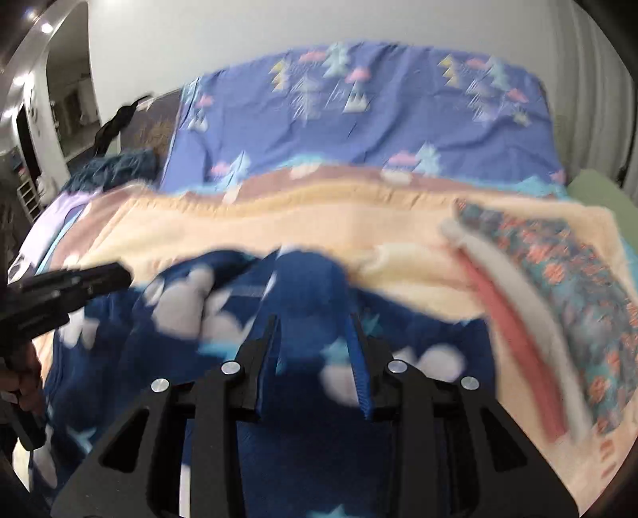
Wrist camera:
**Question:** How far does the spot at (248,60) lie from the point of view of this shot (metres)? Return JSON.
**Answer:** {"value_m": 0.702}

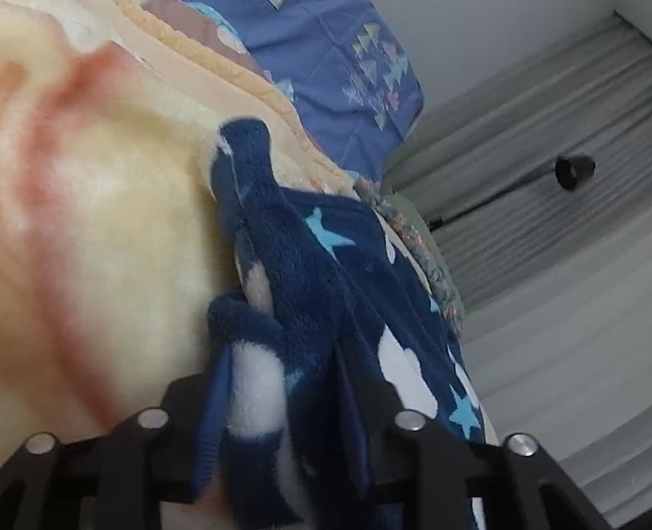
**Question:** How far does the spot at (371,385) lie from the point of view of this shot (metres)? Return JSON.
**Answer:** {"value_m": 0.095}

